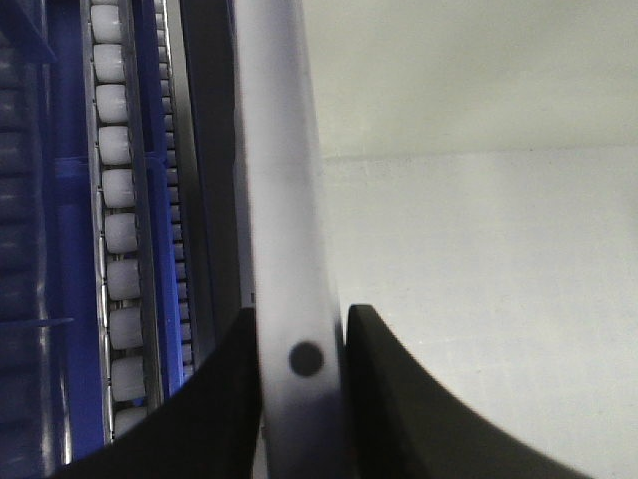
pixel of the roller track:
(x=119, y=229)
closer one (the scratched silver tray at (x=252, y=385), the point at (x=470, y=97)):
Not in this picture
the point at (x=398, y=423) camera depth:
7.3 cm
